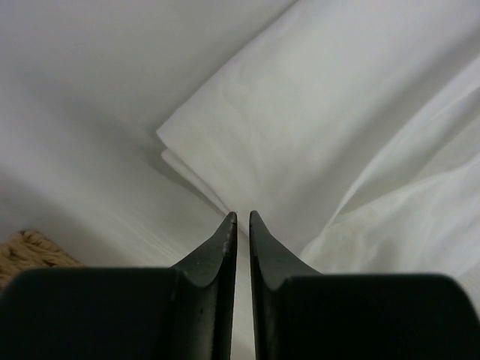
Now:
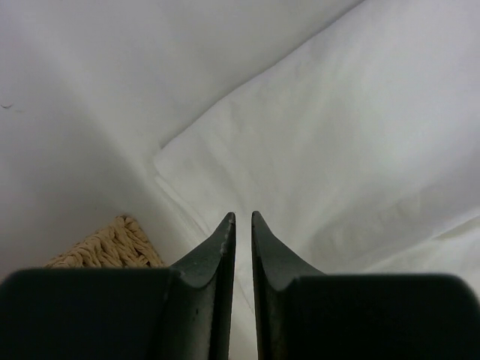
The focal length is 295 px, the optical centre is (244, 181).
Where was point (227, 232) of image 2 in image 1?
on the gripper
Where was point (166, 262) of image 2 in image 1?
[88, 266]
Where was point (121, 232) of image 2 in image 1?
[19, 248]
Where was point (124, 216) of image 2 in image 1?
[21, 231]
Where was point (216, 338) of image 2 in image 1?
on the gripper
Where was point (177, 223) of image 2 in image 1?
[85, 220]
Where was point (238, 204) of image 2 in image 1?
[140, 179]
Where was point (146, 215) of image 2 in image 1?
[48, 223]
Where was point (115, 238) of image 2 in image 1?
[11, 255]
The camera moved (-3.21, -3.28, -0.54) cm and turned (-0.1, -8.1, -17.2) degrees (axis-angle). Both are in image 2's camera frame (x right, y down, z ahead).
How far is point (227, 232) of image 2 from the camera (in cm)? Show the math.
Same point in image 1: it moves with the camera, so can't triangulate
Estimated depth ≈ 11.4 cm
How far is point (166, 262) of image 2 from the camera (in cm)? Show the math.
Same point in image 1: (88, 266)
Lens distortion: small
Without the rotation = (88, 266) rotated by (0.1, 8.1, 17.2) degrees = (121, 219)
Parallax in x = 121 - 166 = -45 px
Pixels from centre = 121 - 244 = -123 px
Depth = (focal length * move right - pixels from centre * move ahead) / parallax = (295 * (-3.21) - (-123) * (-0.54)) / (-45) = (-946.95 - 66.42) / (-45) = -1013.37 / (-45) = 22.5 cm
